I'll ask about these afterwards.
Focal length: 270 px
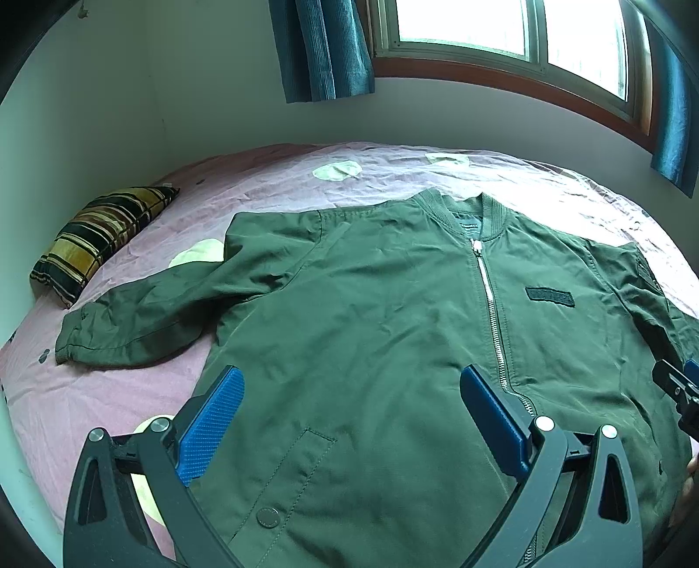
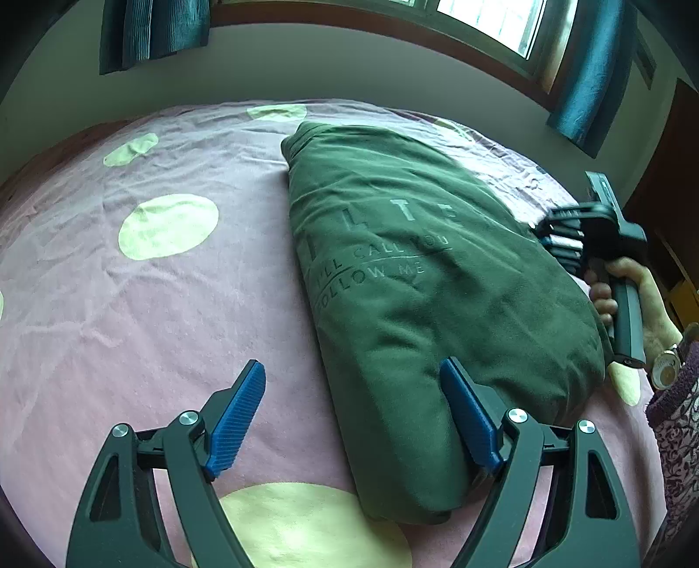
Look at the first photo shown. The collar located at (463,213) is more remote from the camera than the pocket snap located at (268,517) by 261 millimeters.
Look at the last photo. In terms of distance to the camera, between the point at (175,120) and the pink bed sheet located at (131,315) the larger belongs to the point at (175,120).
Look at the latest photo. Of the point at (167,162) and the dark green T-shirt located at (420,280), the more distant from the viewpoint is the point at (167,162).
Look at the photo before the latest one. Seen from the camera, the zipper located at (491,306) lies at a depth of 246 millimeters.
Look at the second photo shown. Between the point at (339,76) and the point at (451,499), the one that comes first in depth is the point at (451,499).
